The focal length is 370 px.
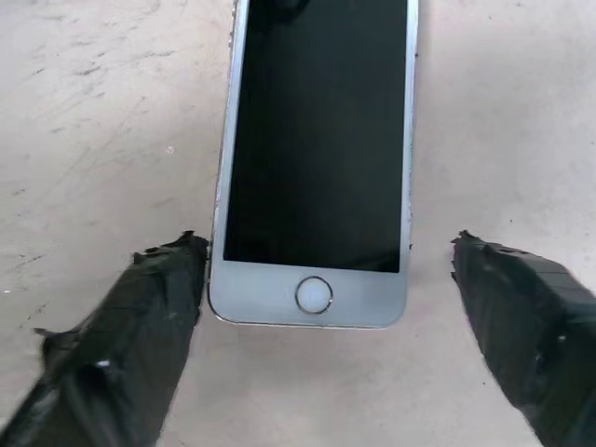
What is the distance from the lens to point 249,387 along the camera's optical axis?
11.4 centimetres

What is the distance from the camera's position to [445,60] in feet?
0.405

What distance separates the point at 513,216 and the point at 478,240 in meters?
0.039

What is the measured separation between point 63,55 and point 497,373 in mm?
145

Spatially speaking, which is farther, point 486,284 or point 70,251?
point 70,251

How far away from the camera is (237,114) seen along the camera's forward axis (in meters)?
0.098

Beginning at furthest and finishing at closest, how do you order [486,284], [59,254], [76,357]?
[59,254] → [486,284] → [76,357]

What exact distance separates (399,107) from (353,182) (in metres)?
0.026

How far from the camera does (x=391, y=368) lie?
0.120 meters

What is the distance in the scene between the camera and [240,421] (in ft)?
0.373

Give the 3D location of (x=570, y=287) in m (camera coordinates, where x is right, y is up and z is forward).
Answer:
(0.050, -0.012, 0.066)

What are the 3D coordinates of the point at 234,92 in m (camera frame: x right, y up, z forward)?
(-0.016, 0.034, 0.098)

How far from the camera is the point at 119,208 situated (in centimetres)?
11.3

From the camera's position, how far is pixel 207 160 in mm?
115

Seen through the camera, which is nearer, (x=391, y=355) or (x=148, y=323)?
(x=148, y=323)

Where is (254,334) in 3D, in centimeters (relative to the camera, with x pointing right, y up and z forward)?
(-1.2, -3.5, 11.4)

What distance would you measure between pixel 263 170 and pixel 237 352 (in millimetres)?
57

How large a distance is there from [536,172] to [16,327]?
0.174 meters

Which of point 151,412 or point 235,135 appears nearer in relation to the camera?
point 151,412

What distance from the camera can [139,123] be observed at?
0.373 feet

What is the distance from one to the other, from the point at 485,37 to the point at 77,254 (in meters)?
0.151

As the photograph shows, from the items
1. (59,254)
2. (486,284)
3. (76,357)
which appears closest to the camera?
(76,357)

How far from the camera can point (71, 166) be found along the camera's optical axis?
11.2 centimetres
